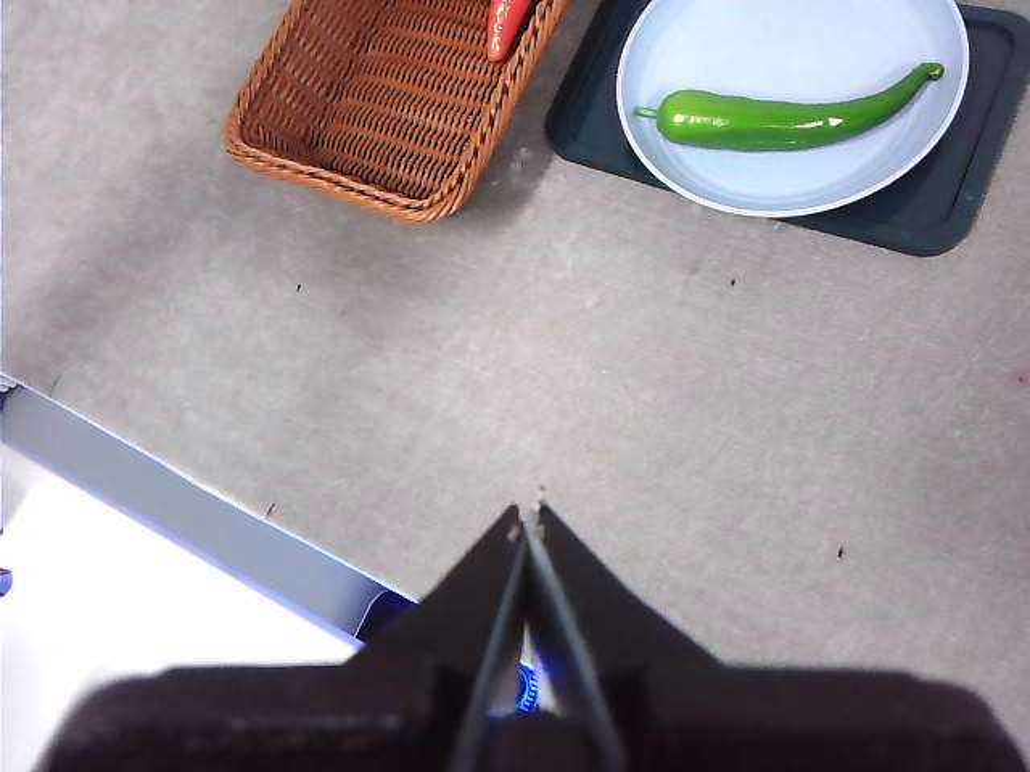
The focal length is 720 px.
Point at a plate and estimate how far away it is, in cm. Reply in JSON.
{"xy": [707, 169], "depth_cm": 45.7}
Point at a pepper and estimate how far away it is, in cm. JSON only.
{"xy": [787, 119], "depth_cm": 42.8}
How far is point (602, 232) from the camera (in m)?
0.471
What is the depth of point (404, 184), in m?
0.502
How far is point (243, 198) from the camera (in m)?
0.555
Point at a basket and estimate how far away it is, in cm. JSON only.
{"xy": [387, 95], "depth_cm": 53.1}
